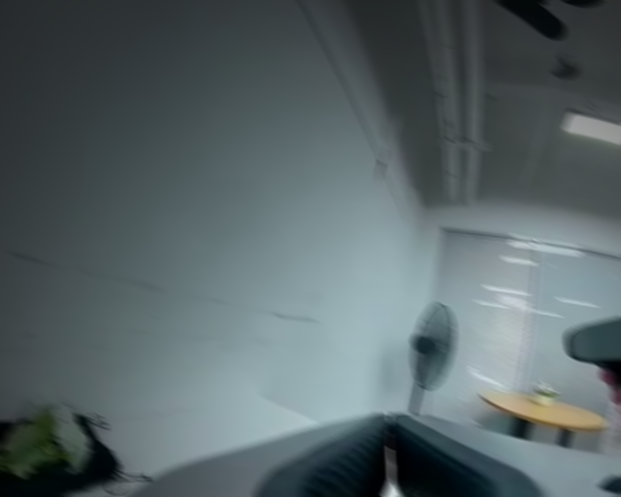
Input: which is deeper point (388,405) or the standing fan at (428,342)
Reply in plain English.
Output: It's point (388,405).
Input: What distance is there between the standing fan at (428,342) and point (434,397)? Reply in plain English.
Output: Estimated: 2.4 ft.
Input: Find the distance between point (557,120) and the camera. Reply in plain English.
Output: It's roughly 5.2 ft from the lens.
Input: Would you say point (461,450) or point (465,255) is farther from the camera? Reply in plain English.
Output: Point (465,255), I'd say.
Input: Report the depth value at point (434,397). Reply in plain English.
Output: Approximately 6.1 ft.
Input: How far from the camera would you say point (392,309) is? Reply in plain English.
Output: 6.8 ft from the camera.
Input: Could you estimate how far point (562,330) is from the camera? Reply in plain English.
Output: Estimated at 4.5 ft.
